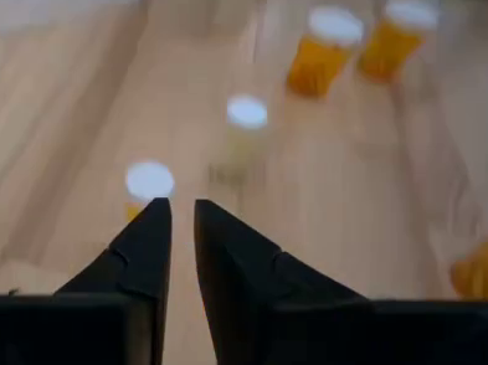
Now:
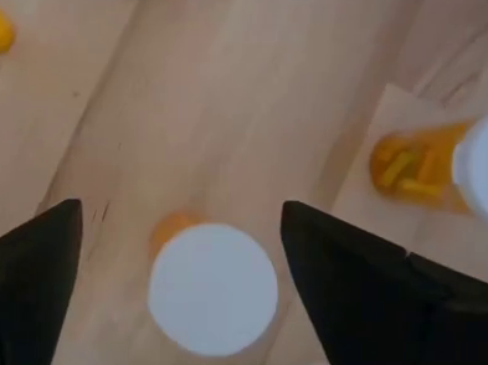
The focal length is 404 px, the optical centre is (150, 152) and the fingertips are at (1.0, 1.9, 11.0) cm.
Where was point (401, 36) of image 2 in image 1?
[416, 195]
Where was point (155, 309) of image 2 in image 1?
out of view
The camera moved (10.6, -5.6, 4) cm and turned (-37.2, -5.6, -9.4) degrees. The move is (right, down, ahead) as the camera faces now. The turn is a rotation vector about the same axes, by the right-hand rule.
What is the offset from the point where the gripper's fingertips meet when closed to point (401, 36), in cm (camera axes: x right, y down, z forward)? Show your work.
In image 1: (416, 195)
Lens distortion: small
Without the rotation = (416, 195) rotated by (37.2, 5.6, 9.4) degrees = (527, -37)
Parallax in x = 527 - 401 = 126 px
Pixels from centre = 527 - 150 = 377 px
Depth = (focal length * move right - pixels from centre * move ahead) / parallax = (404 * 10.6 - 377 * 4) / 126 = (4282.4 - 1508) / 126 = 2774.4 / 126 = 22.0 cm
Right of the camera ≈ 13.9 cm
Down from the camera ≈ -6.4 cm
Offset = (right, down, depth) - fingertips = (13.9, -6.4, 22.0) - (1.0, 1.9, 11.0) = (12.9, -8.3, 11.0) cm
Would closing now pinch that exact spot? no
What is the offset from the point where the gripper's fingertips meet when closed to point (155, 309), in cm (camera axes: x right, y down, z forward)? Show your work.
In image 1: out of view, so can't triangulate
Depth by eye ≈ 14.3 cm
Right of the camera = (x - centre x) * depth / focal length = (155 - 150) * 14.3 / 404 = 0.2 cm
Down from the camera = (y - centre y) * depth / focal length = (309 - 152) * 14.3 / 404 = 5.6 cm
Offset = (right, down, depth) - fingertips = (0.2, 5.6, 14.3) - (1.0, 1.9, 11.0) = (-0.8, 3.7, 3.3) cm
Would closing now pinch that exact spot? no
